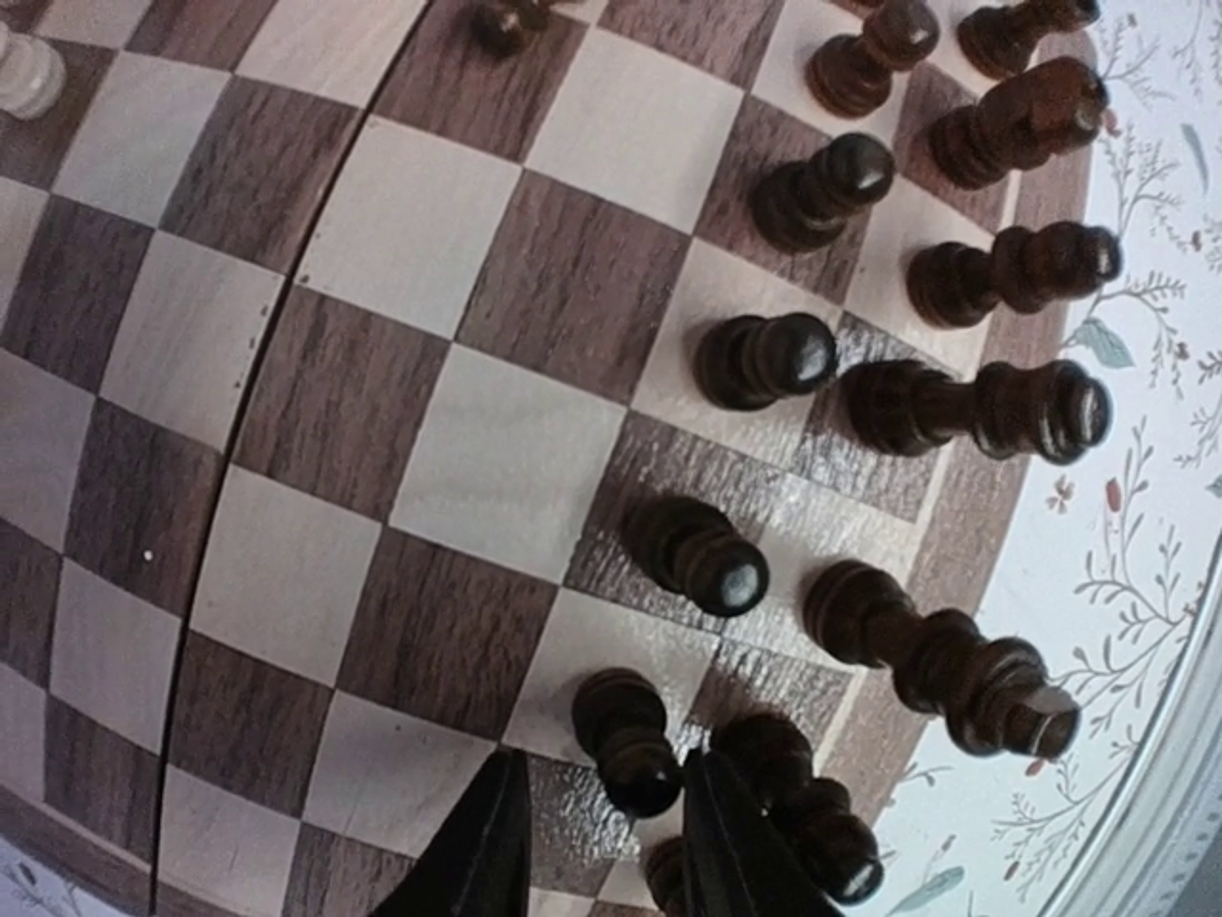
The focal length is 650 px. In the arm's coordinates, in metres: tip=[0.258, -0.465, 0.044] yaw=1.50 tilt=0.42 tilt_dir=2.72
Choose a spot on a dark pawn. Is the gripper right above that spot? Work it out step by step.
Dark pawn: pixel (617, 705)
Going straight down, the gripper lands at: (607, 779)
Gap right in the image ~ 0.001 m
Gap up in the image ~ 0.012 m
Image right, in the arm's axes = (cos(yaw), sin(yaw)) = (cos(1.50), sin(1.50)) = (0.071, 0.997)
Image up, in the arm's axes = (-sin(yaw), cos(yaw)) = (-0.997, 0.071)
Move = gap right * image right + gap up * image up = 0.001 * (0.071, 0.997) + 0.012 * (-0.997, 0.071) = (-0.012, 0.002) m
Target = tip + move = (0.258, -0.465) + (-0.012, 0.002) = (0.246, -0.463) m
Distance to move = sqrt((-0.012)**2 + 0.002**2) = 0.012 m
Lined up (within 0.02 m)? 0.012 < 0.02, so yes
